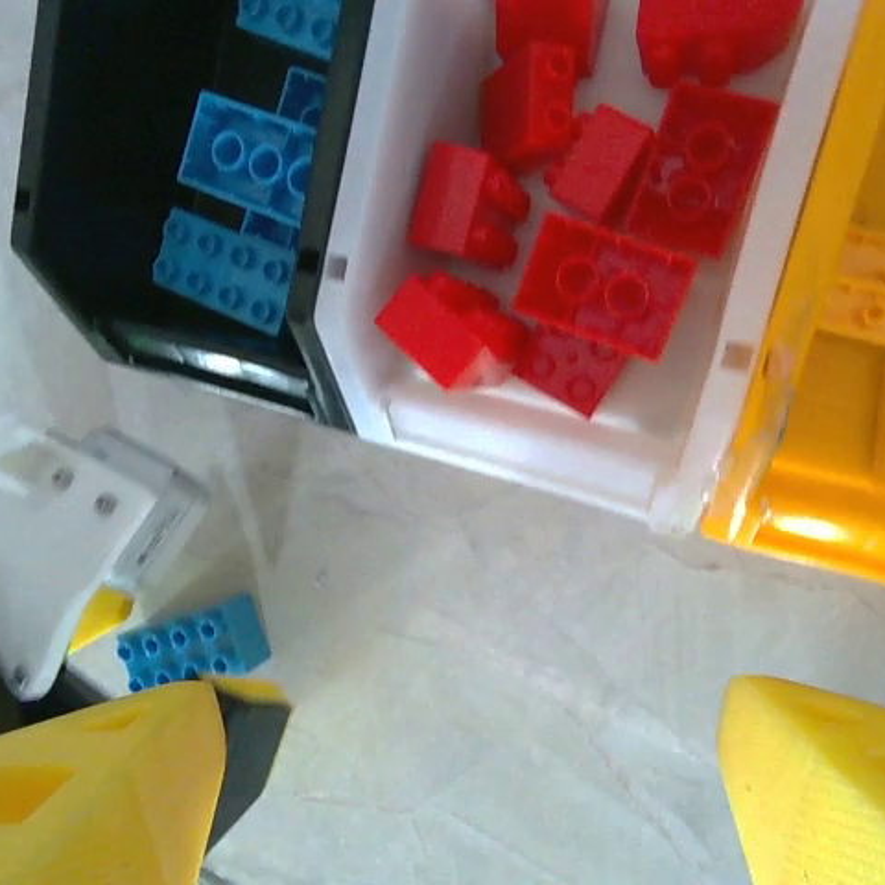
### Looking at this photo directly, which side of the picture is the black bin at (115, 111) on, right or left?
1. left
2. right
1. left

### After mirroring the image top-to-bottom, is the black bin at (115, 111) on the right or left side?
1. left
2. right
1. left

